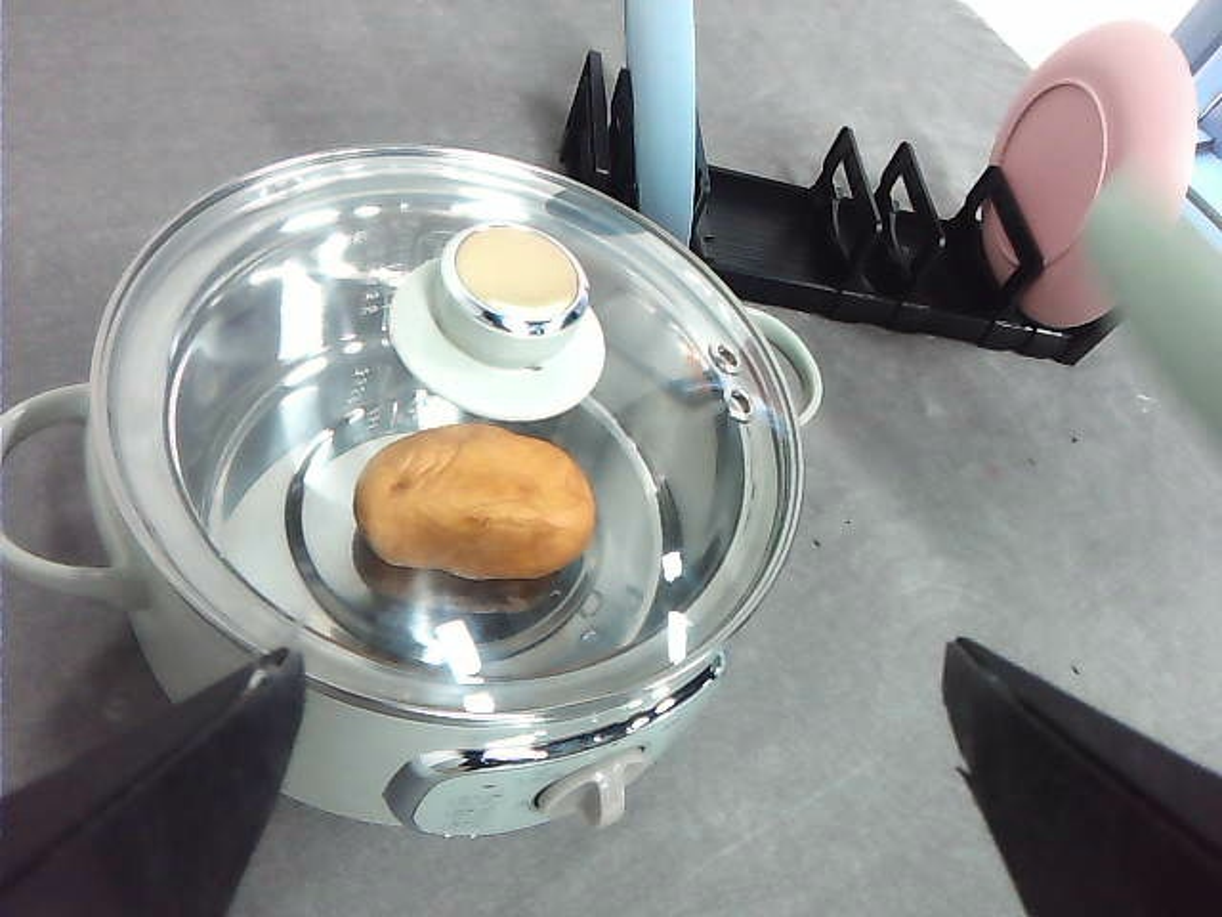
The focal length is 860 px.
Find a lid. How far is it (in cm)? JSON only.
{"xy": [260, 363], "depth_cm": 34.3}
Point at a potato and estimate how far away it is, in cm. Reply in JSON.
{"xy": [478, 501], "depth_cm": 33.0}
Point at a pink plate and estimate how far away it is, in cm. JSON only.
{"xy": [1104, 106], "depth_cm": 53.8}
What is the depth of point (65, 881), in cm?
6.6
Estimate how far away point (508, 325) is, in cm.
25.6
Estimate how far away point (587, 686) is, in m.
0.269
